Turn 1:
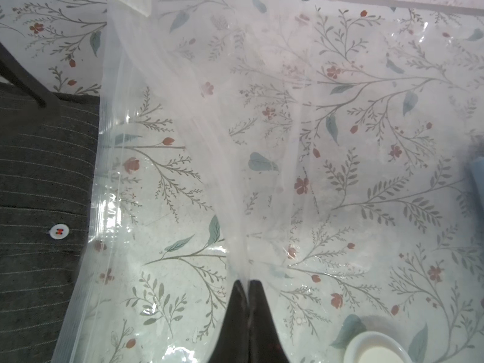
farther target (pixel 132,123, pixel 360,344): Pixel 132,123
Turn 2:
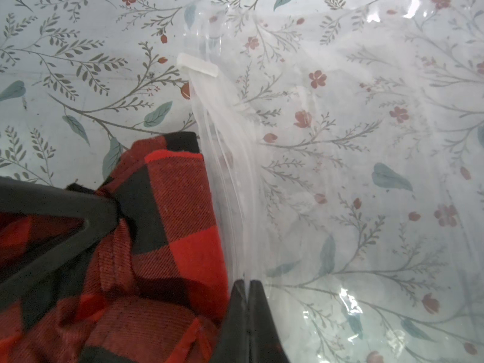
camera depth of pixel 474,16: 185 millimetres
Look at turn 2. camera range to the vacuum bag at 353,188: 159 millimetres
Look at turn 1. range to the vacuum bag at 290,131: 217 millimetres
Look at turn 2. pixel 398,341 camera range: 135 millimetres
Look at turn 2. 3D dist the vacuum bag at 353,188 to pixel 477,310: 109 millimetres
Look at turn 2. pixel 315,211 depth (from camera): 157 millimetres
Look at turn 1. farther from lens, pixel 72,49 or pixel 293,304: Pixel 72,49
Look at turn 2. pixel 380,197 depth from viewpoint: 156 millimetres
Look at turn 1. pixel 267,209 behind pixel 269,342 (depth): 137 millimetres
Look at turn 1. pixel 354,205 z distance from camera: 200 millimetres
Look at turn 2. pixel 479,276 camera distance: 139 millimetres
